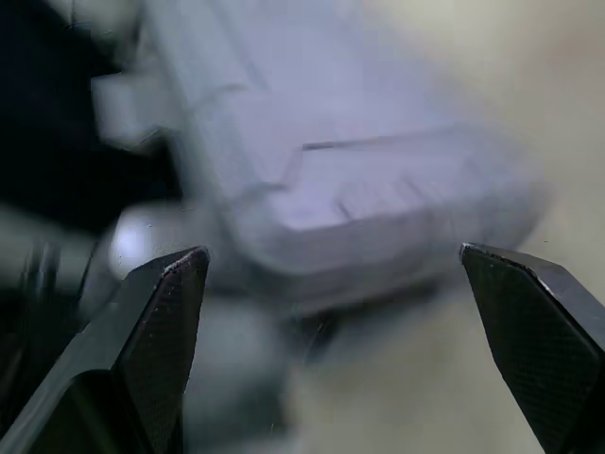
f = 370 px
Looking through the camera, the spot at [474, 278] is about 9.3cm away.
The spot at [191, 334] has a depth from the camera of 8.5cm.
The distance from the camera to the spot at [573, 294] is 6.7cm.
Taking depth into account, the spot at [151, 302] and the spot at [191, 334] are 2.1cm apart.
